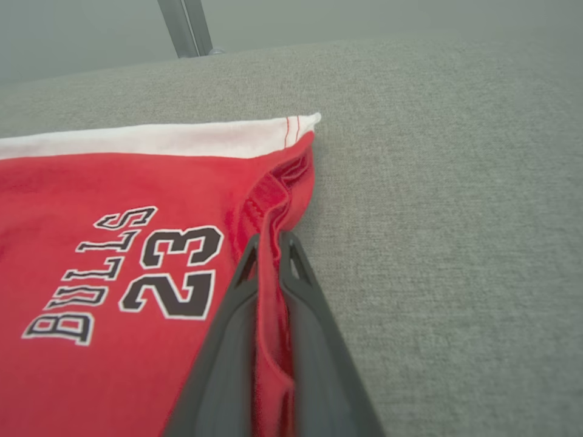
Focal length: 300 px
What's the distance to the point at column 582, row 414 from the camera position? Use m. I'd estimate 0.094m.
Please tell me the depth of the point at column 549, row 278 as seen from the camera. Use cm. Depth: 11.9cm.
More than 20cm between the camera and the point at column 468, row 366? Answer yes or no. No
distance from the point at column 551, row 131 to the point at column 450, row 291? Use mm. ~121mm
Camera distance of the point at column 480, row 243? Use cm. The point at column 480, row 243 sits about 12.9cm away.
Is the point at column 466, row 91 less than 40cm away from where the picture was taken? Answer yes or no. Yes
